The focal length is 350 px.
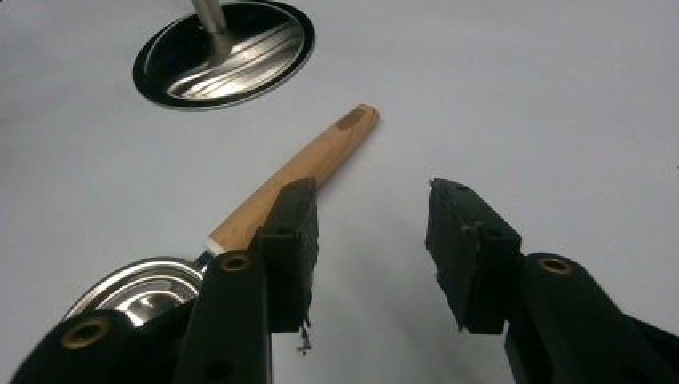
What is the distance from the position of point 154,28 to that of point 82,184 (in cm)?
17.8

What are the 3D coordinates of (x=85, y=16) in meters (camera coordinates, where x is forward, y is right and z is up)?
(0.342, -0.251, 0.173)

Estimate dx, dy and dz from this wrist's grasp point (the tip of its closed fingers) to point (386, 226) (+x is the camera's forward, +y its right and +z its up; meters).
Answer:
(0.064, 0.015, -0.011)

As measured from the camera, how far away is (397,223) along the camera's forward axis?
0.176 meters

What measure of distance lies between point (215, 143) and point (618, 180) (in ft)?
0.749

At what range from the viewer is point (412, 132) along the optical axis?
0.210 meters

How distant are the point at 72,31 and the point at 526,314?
42.6cm

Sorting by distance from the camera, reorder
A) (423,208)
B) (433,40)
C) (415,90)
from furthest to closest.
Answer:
(433,40) > (415,90) > (423,208)

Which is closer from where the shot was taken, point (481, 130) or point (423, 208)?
point (423, 208)

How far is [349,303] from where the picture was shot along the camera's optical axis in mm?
156

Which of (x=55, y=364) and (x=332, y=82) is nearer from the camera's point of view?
(x=55, y=364)

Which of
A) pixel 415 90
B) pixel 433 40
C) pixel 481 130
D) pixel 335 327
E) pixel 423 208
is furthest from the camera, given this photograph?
pixel 433 40

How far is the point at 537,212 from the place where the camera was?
0.172 m

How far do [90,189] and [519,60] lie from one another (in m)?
0.291

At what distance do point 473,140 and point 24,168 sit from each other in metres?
0.285

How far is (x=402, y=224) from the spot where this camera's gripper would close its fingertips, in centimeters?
6.8

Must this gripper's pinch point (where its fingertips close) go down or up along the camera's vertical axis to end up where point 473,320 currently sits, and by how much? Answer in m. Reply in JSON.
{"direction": "down", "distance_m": 0.022}

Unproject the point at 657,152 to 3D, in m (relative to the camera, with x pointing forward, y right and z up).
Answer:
(0.184, 0.170, 0.021)

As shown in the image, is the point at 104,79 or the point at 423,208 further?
the point at 104,79

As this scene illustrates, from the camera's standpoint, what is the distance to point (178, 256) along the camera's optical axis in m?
0.177

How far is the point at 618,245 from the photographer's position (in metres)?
0.158

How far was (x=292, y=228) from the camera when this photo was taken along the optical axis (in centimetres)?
7.7

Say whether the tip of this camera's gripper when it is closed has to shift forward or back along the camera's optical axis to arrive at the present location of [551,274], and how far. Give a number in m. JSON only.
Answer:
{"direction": "back", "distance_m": 0.046}

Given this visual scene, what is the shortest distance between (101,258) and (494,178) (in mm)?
212

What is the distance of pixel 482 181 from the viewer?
0.185 metres

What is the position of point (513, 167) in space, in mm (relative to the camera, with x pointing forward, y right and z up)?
(189, 95, 13)

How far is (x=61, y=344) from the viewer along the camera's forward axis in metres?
0.053
